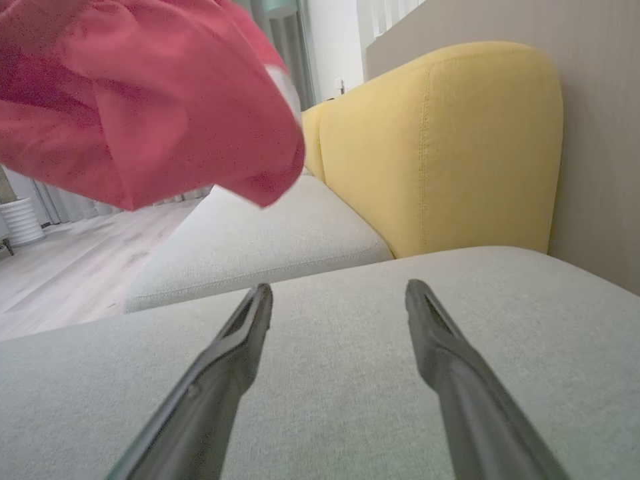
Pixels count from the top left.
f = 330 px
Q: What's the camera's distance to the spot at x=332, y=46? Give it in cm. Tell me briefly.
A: The estimated depth of the spot at x=332, y=46 from the camera is 232.8 centimeters.
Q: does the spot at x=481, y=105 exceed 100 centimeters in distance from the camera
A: no
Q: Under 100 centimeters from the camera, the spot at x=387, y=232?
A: yes
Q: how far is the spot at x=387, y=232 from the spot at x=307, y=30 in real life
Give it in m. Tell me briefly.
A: The estimated distance from the spot at x=387, y=232 to the spot at x=307, y=30 is 3.027 meters.
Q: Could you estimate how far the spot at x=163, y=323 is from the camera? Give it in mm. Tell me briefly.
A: Along the camera's viewing axis, the spot at x=163, y=323 is 410 millimeters out.
